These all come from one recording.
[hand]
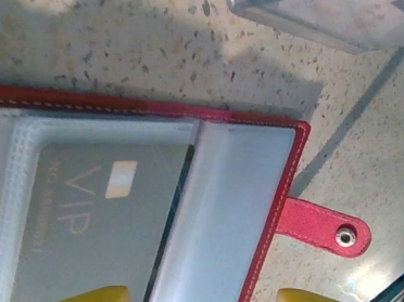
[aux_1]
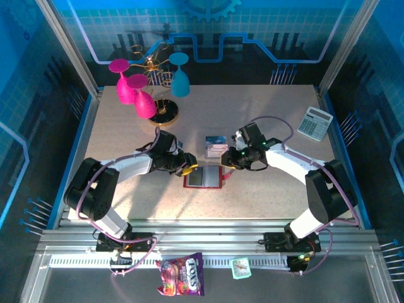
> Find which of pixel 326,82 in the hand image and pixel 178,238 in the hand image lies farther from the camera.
Pixel 326,82 in the hand image.
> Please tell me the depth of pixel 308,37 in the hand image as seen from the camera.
7 inches.
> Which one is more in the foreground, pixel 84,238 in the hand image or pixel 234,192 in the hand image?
Pixel 84,238 in the hand image.
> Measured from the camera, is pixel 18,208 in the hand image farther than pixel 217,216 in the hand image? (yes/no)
No.
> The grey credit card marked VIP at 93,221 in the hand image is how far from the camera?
5 inches.
